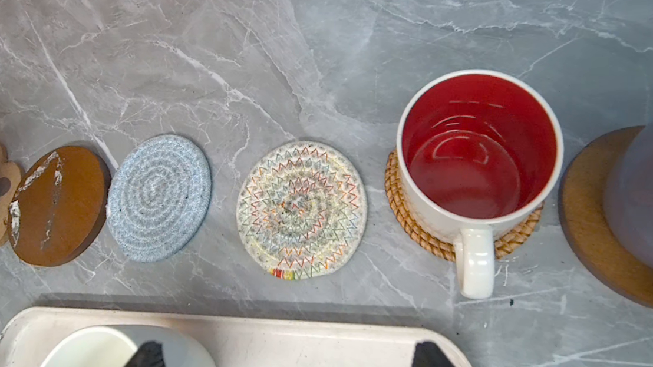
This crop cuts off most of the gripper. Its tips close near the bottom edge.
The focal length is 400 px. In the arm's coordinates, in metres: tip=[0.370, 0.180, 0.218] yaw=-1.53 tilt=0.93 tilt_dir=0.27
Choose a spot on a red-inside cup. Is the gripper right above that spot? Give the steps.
Red-inside cup: pixel (482, 135)
Where the gripper would land: (376, 339)
Gap right in the picture ≈ 0.088 m
Gap up in the picture ≈ 0.124 m
Picture right, in the arm's axes = (cos(yaw), sin(yaw)) = (cos(-1.53), sin(-1.53)) = (0.041, -0.999)
Picture up, in the arm's axes = (-sin(yaw), cos(yaw)) = (0.999, 0.041)
Move = gap right · picture right + gap up · picture up = 0.088 · (0.041, -0.999) + 0.124 · (0.999, 0.041) = (0.127, -0.083) m
Target = tip + move = (0.370, 0.180) + (0.127, -0.083) = (0.497, 0.097) m
Length of the move = √(0.127² + (-0.083)²) = 0.152 m
Lined up (within 0.02 m)? 0.152 ≥ 0.02, so no
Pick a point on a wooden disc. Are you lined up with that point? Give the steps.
Wooden disc: pixel (62, 192)
Where the gripper would land: (376, 339)
Gap right in the picture ≈ -0.285 m
Gap up in the picture ≈ 0.121 m
Picture right, in the arm's axes = (cos(yaw), sin(yaw)) = (cos(-1.53), sin(-1.53)) = (0.041, -0.999)
Picture up, in the arm's axes = (-sin(yaw), cos(yaw)) = (0.999, 0.041)
Move = gap right · picture right + gap up · picture up = -0.285 · (0.041, -0.999) + 0.121 · (0.999, 0.041) = (0.109, 0.290) m
Target = tip + move = (0.370, 0.180) + (0.109, 0.290) = (0.479, 0.470) m
Length of the move = √(0.109² + 0.290²) = 0.310 m
Lined up (within 0.02 m)? 0.310 ≥ 0.02, so no
